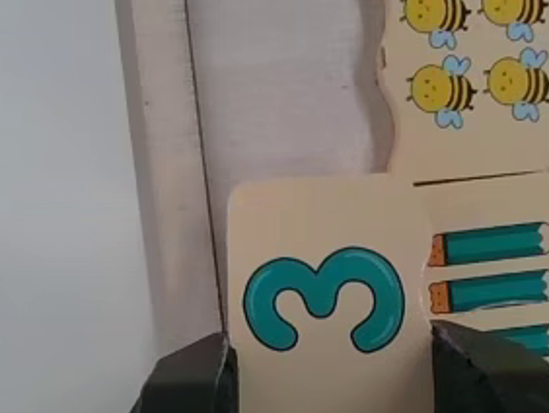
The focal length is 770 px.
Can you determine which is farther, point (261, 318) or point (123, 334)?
point (123, 334)

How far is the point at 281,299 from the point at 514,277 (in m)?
0.040

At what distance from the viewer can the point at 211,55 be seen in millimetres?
117

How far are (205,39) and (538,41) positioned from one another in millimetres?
49

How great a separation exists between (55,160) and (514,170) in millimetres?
70

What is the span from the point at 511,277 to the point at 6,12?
0.087m

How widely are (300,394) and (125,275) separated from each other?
0.124 ft

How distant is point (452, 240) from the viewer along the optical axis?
0.379ft

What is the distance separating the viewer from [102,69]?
0.390 ft

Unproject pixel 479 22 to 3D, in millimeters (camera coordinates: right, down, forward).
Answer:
(30, -27, 116)

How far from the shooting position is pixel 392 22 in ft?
0.380

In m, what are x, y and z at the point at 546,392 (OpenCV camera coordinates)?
(0.027, 0.019, 0.075)

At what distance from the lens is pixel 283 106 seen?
0.117 meters

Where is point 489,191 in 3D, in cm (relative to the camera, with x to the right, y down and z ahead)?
(3.2, -0.2, 11.6)

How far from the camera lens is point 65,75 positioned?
0.119 m

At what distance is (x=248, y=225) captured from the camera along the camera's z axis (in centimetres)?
10.0

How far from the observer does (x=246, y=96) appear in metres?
0.117

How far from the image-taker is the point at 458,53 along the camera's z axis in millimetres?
116

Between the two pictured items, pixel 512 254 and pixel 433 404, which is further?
pixel 512 254
